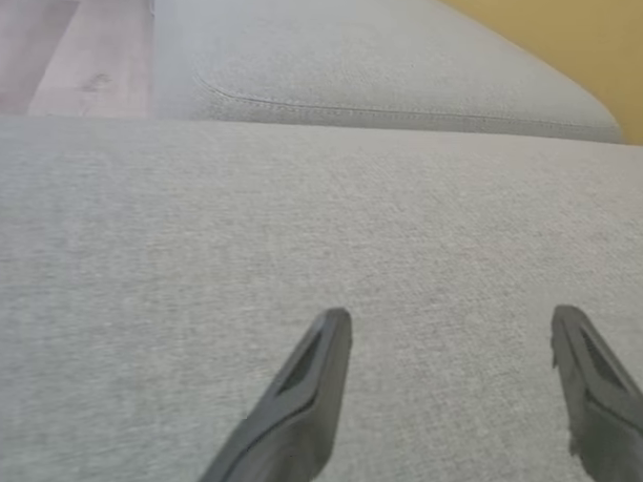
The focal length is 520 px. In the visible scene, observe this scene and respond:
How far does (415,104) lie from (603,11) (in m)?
0.420

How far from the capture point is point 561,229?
24.0cm

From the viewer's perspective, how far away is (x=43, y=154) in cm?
26.6

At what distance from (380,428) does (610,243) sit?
0.543ft

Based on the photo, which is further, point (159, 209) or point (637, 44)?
point (637, 44)

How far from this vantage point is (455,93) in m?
0.558

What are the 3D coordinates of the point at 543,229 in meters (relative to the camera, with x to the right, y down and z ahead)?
(0.108, -0.007, 0.238)

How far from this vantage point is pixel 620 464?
0.211 feet

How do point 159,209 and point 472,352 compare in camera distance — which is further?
point 159,209

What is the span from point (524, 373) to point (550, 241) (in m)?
0.092

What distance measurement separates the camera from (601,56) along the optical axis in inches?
28.22

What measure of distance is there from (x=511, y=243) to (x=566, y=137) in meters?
0.445

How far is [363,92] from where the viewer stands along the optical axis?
52.9 centimetres

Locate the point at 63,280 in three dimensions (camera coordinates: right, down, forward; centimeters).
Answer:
(-8.0, 1.3, 18.4)

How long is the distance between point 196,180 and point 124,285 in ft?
0.268

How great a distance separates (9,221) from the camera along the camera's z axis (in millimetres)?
212

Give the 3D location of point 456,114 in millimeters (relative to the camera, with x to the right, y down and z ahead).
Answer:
(143, -135, 541)

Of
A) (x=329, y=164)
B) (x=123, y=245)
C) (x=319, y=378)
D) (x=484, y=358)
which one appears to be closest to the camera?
(x=319, y=378)

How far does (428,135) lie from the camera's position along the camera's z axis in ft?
1.173

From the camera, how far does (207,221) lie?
0.725 feet

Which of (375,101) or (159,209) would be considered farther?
(375,101)

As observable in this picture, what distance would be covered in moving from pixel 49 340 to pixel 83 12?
6.615ft

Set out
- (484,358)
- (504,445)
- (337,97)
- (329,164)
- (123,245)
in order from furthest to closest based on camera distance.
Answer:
(337,97) > (329,164) > (123,245) > (484,358) > (504,445)
